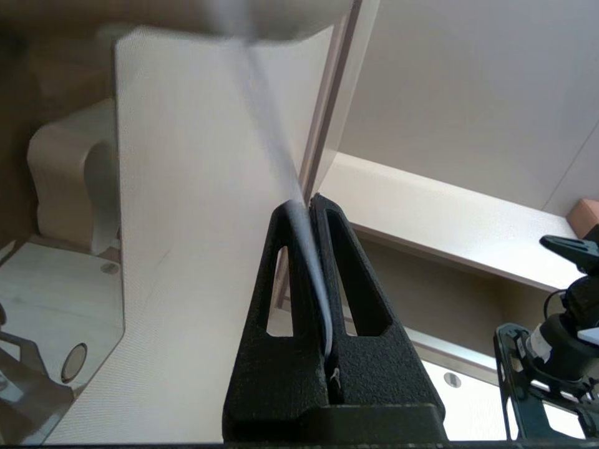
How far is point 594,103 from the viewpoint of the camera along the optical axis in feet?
4.001

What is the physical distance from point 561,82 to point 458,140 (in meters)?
0.300

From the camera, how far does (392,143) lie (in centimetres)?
137.0

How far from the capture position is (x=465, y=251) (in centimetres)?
118.1

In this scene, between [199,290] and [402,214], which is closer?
[199,290]

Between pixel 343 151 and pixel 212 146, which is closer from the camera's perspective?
pixel 212 146

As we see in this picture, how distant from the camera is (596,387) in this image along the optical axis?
629 mm

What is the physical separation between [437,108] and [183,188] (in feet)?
3.743

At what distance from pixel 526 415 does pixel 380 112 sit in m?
0.955

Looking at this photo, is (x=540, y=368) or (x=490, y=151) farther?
(x=490, y=151)

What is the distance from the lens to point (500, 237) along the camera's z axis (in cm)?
127.1

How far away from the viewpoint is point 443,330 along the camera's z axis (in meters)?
1.364

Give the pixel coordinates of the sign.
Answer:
(276,143)

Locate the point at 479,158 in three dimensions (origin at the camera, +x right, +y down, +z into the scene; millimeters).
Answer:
(575, -211, 1356)

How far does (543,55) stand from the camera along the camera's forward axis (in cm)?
117.1

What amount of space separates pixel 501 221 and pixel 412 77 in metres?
0.532

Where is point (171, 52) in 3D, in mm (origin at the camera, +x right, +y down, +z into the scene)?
(-78, -105, 243)

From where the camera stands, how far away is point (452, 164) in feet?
4.532
